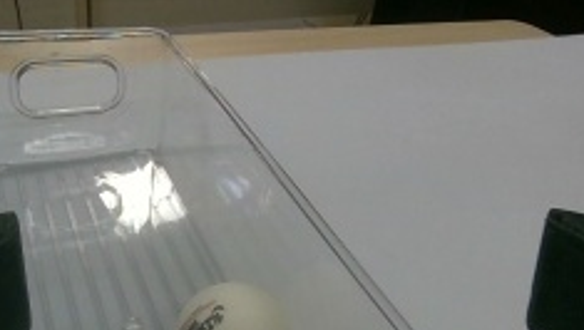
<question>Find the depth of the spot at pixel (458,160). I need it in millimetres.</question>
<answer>It's roughly 372 millimetres from the lens.</answer>
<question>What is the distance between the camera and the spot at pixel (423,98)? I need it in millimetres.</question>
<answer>443 millimetres or so.</answer>
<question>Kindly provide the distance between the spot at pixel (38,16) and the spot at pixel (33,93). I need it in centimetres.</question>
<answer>~126.6 centimetres</answer>
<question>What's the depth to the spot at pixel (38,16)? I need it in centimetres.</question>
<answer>Roughly 137.3 centimetres from the viewpoint.</answer>
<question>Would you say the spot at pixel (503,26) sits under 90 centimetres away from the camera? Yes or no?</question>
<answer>yes</answer>
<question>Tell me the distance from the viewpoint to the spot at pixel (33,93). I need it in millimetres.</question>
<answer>About 280 millimetres from the camera.</answer>
